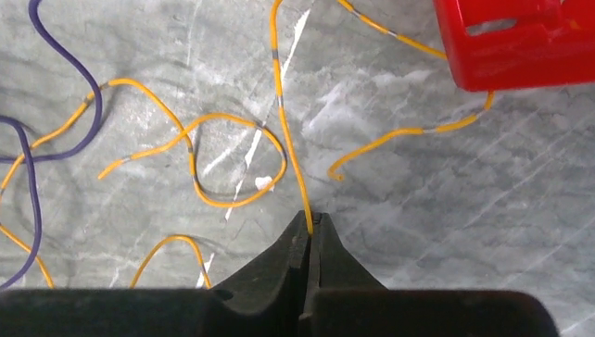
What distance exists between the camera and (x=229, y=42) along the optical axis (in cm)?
13.2

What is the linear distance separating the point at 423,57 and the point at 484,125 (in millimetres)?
33

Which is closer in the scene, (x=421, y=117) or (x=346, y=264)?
(x=346, y=264)

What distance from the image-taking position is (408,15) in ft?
0.41

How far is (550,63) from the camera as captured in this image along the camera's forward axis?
8.1 centimetres

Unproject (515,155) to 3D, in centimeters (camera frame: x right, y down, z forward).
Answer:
(7.8, -0.5, 13.8)

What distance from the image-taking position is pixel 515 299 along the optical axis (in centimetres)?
3.2

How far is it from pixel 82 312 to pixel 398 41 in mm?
119

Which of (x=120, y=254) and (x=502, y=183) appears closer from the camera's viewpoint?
(x=502, y=183)

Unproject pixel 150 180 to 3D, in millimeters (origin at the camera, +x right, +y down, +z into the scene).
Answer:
(-54, 5, 152)

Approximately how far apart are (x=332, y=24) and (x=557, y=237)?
0.388 feet

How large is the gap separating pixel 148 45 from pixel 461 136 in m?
0.11

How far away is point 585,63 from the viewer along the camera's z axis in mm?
76

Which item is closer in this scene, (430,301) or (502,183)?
(430,301)

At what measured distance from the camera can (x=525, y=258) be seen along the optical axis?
153 mm

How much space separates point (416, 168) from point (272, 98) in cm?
5.7

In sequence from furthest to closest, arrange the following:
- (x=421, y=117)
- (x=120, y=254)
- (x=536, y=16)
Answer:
(x=120, y=254) > (x=421, y=117) > (x=536, y=16)

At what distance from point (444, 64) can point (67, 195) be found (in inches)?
5.69

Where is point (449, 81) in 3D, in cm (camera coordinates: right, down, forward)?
(5.1, -2.9, 13.1)

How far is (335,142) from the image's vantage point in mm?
141

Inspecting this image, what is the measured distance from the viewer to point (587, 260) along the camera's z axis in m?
0.15

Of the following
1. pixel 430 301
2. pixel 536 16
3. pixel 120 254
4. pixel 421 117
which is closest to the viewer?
pixel 430 301

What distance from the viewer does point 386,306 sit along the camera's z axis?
0.104 feet
